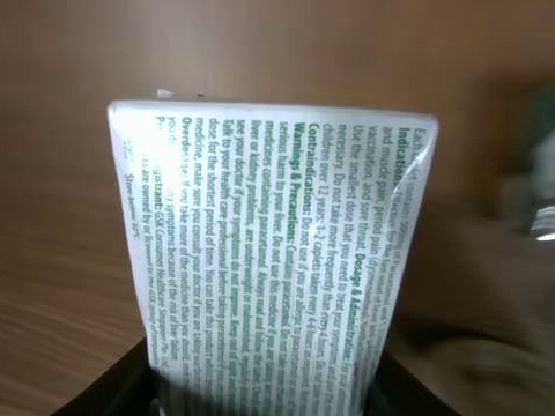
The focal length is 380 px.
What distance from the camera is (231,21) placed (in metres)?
0.18

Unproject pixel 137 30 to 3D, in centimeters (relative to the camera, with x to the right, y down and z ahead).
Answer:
(-7.0, -8.9, 18.4)

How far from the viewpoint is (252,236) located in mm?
63

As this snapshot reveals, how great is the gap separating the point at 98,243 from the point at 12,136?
3.05 inches

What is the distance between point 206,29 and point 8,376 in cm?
26.7

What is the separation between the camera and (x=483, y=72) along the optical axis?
167 millimetres

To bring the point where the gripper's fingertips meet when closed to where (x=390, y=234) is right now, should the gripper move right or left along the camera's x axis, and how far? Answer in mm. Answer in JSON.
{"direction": "right", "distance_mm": 23}

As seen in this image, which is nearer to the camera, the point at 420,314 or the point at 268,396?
the point at 268,396

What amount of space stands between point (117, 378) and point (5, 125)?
8.06 inches

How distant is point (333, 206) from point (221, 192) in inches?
0.71

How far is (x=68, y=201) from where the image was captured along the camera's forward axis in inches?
8.31

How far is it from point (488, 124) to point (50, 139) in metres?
0.22

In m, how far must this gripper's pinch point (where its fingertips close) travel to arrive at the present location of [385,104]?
0.13

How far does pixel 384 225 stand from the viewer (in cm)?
6.2

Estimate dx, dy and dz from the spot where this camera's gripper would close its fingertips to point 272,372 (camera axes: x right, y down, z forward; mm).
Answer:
(4, -3, -25)

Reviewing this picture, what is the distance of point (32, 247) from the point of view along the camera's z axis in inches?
8.76

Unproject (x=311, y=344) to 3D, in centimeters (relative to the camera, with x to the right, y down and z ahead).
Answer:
(0.6, 2.5, 6.8)

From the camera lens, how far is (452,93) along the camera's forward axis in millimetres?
171

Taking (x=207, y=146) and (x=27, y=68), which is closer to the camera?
(x=207, y=146)

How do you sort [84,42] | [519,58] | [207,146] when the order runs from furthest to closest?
[84,42] > [519,58] > [207,146]

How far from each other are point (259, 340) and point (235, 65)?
0.15m

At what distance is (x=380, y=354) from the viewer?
0.229ft

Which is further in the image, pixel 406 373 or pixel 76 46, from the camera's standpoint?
pixel 76 46

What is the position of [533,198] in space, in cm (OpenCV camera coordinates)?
(10.8, -0.4, 16.1)

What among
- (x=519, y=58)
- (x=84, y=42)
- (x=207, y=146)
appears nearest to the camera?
(x=207, y=146)

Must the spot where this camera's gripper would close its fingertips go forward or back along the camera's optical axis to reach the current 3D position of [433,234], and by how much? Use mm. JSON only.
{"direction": "forward", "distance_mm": 91}

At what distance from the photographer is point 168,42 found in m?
0.18
